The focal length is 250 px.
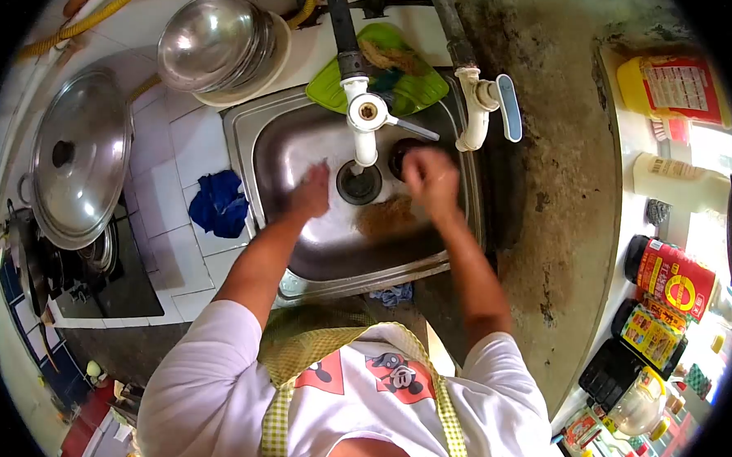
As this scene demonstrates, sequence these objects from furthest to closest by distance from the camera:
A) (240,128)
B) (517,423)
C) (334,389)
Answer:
(240,128)
(334,389)
(517,423)

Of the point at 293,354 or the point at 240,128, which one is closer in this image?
the point at 293,354

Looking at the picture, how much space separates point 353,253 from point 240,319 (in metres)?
0.390

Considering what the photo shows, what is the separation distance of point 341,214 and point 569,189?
0.494 m

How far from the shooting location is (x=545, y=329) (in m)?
0.347

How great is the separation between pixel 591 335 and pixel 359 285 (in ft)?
1.448

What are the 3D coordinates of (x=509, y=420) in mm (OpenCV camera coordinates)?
(135, 178, 155)

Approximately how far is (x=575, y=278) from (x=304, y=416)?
0.388 m

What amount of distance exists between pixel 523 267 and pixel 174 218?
0.721 m

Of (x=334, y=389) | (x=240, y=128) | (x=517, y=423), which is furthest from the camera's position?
(x=240, y=128)

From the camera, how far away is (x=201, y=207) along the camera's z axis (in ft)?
1.354

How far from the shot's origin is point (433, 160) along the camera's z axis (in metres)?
0.340

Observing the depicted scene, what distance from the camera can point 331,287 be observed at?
49.8 cm

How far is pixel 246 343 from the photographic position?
215mm

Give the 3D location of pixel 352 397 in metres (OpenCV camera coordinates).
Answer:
(-0.013, 0.172, 0.215)

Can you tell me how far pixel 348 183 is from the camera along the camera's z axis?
2.032 feet

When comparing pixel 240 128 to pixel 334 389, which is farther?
pixel 240 128

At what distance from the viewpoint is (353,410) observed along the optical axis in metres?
0.197

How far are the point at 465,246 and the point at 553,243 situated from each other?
0.499ft

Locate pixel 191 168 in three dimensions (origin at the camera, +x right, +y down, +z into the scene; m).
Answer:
(-0.358, -0.126, 0.418)

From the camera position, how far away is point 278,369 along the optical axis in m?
0.215

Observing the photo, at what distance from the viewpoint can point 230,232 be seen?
1.423 ft

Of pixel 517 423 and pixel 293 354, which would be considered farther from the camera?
pixel 293 354
